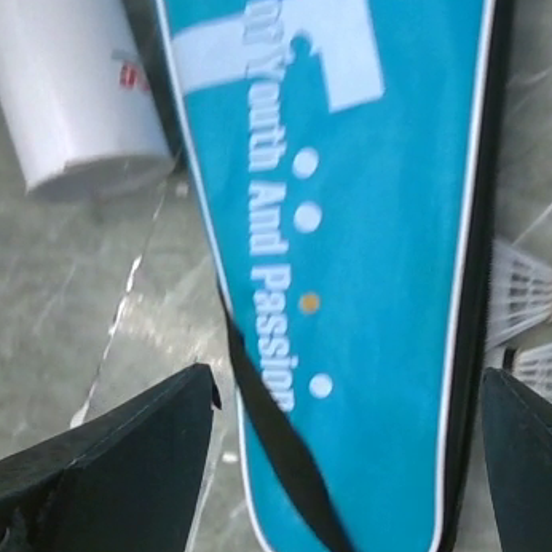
Would the white shuttlecock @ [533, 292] have to move rightward in the picture to reach its centre? Format: JSON
=> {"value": "no"}
Relative to the gripper in the camera image, which side does the white shuttlecock leave unoccupied, left or right? Format: JSON
=> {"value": "left"}
If this photo were flipped top to bottom, would the white tube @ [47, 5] appear to the right or left of the teal bag lettered SPORT? Format: JSON
=> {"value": "left"}
From the camera's view, which way should the gripper move to reach the white tube: left or right? Format: JSON
=> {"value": "left"}
If the photo is trimmed a little at a time from the bottom, which of the white shuttlecock or the teal bag lettered SPORT gets cut off first? Format: JSON
=> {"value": "the white shuttlecock"}
